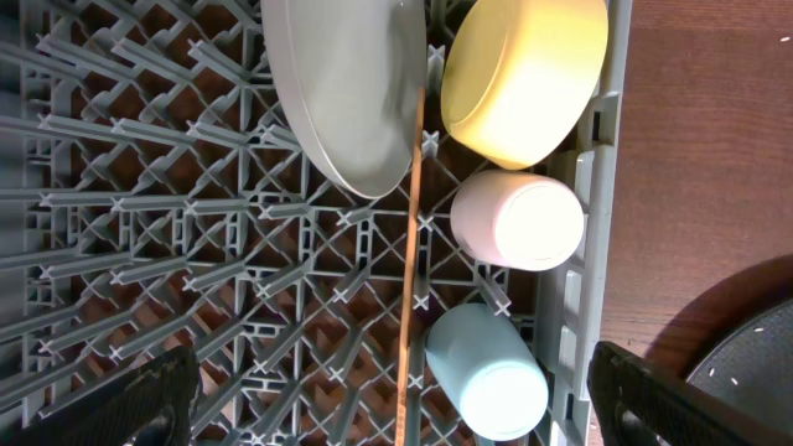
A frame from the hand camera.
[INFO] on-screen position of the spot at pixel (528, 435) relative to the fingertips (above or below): below
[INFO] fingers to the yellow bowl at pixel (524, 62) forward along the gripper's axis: 0.149 m
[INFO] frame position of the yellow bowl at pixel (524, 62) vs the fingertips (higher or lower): higher
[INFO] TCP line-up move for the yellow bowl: right by 0.065 m / up by 0.056 m
